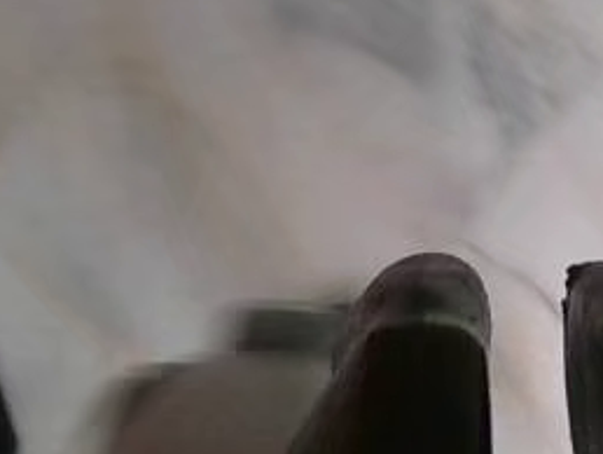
- Where along the depth axis is the spot at x=398, y=347, counting from the camera in cm? A rough figure will do.
- 7 cm
- Where along the depth axis is the spot at x=293, y=85, counting from the camera in cm? A rough figure will do.
- 64 cm
- Where along the depth axis is the spot at x=571, y=125, counting from the camera in cm? A rough figure will do.
- 63 cm
- Where along the depth axis is the spot at x=587, y=225, counting from the camera in cm? A rough figure will do.
- 63 cm
- Where along the depth axis is the spot at x=305, y=108, counting from the camera in cm? A rough figure will do.
- 64 cm
